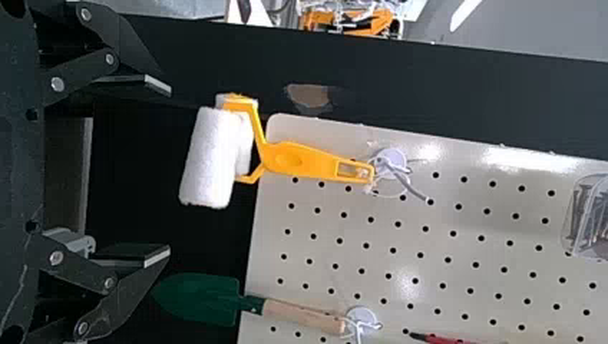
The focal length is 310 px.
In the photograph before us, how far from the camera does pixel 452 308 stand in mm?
332

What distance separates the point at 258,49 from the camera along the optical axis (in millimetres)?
356

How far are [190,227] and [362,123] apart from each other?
0.234 meters

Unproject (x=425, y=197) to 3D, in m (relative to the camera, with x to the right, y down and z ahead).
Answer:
(0.127, 0.028, 0.326)

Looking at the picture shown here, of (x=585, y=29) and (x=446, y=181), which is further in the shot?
(x=585, y=29)

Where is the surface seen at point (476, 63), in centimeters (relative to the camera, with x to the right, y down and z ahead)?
(18.9, -11.7, 33.7)

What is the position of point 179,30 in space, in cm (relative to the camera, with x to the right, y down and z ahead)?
(-14.6, -16.5, 36.3)

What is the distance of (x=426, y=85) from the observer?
1.117 ft

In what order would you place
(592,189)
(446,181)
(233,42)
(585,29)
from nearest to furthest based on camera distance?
(592,189), (446,181), (233,42), (585,29)

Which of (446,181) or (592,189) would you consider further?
(446,181)

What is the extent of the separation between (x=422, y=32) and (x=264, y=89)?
4.203ft

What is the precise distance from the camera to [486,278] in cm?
32.6

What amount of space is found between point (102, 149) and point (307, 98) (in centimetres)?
25.6

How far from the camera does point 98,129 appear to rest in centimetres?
37.2

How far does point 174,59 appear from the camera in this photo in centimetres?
36.4

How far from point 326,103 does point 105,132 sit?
0.268 m

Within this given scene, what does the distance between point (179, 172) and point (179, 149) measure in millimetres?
27

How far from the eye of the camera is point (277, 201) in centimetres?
34.2

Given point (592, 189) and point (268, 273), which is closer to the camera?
point (592, 189)

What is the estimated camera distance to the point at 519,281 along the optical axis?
32.3 cm

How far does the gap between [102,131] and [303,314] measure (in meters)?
0.319

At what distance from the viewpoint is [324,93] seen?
350 millimetres

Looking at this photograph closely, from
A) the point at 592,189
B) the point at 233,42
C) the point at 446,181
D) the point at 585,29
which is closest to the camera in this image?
the point at 592,189
